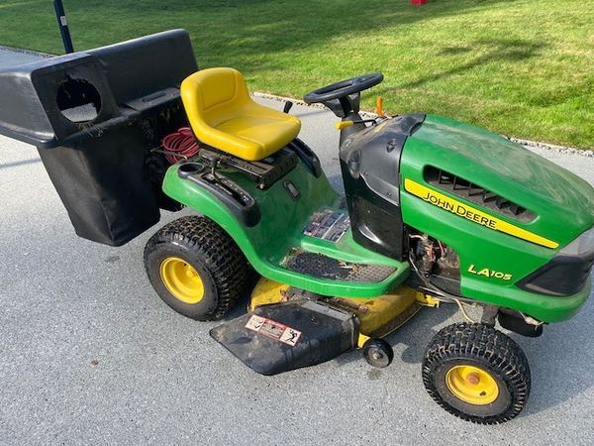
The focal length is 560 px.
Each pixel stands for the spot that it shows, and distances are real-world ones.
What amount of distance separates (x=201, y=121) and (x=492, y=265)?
145 cm

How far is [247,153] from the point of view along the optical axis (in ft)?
8.36

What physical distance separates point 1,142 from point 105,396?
362 cm

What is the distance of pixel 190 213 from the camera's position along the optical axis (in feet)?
12.2

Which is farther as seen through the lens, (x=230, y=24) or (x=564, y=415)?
(x=230, y=24)

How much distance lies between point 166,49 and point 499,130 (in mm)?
3019

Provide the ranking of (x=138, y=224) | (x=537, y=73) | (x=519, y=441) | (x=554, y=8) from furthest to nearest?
1. (x=554, y=8)
2. (x=537, y=73)
3. (x=138, y=224)
4. (x=519, y=441)

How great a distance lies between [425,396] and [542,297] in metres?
0.64

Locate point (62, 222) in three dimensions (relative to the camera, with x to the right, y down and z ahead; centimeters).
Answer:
(-156, 0, 375)

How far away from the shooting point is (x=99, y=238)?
2.95 meters

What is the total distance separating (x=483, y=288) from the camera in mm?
2145

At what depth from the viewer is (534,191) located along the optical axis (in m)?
2.03

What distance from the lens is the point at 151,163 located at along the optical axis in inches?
117

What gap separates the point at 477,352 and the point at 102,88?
80.5 inches

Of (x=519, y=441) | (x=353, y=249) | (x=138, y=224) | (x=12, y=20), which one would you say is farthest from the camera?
(x=12, y=20)

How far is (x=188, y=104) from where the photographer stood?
8.68 feet

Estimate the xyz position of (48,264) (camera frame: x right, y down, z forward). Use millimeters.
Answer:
(-1467, 242, 3303)

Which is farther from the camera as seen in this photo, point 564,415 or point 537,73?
point 537,73

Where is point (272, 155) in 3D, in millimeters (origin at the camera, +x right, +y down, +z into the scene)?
(-124, -346, 2857)

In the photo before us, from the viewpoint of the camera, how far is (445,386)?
7.22 ft

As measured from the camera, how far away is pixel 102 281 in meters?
3.12

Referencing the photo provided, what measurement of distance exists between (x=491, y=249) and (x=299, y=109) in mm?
3852

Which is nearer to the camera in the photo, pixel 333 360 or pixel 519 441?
pixel 519 441
